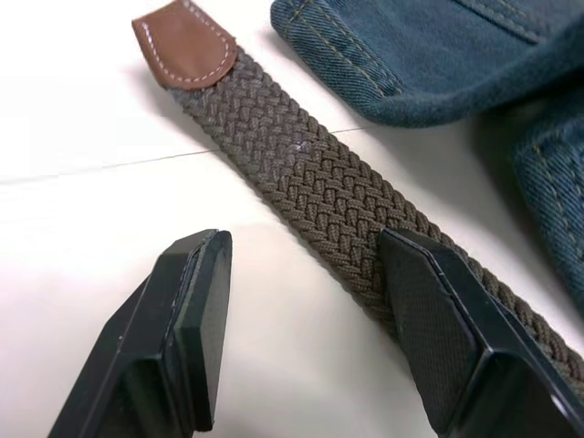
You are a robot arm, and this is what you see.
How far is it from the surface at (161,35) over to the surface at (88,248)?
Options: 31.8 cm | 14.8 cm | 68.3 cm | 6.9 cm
6.9 cm
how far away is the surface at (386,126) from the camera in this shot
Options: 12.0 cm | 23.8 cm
12.0 cm
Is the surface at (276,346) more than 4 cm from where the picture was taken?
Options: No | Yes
Yes
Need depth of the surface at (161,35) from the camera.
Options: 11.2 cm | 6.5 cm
11.2 cm
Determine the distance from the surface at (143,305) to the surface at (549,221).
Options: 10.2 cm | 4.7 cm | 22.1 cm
10.2 cm
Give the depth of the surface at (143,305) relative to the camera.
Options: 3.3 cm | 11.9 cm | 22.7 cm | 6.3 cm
6.3 cm
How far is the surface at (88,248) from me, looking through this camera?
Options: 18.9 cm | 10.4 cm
10.4 cm
